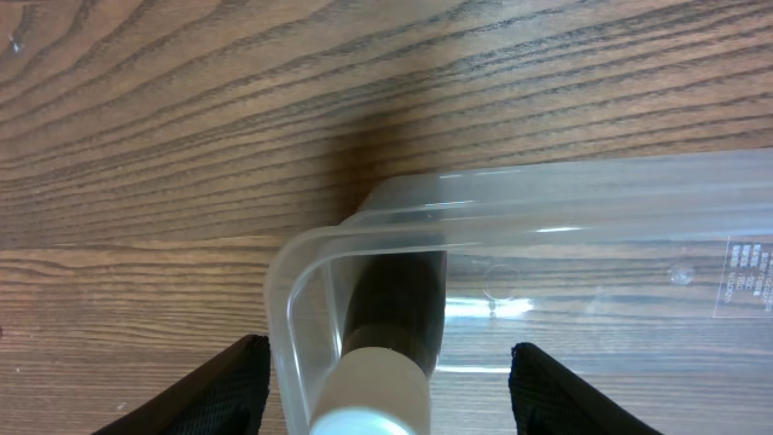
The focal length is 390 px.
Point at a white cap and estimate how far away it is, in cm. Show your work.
Position in the image: (375, 399)
Opposite edges: (323, 390), (428, 390)
Span in the image = 428 - 323 = 105 px
Real span: about 2.6 cm
Distance from the camera = focal length * real span / span in the image = 390 * 2.6 / 105 = 9.7 cm
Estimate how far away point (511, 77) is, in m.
0.17
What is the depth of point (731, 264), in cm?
18.4
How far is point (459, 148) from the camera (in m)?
0.18
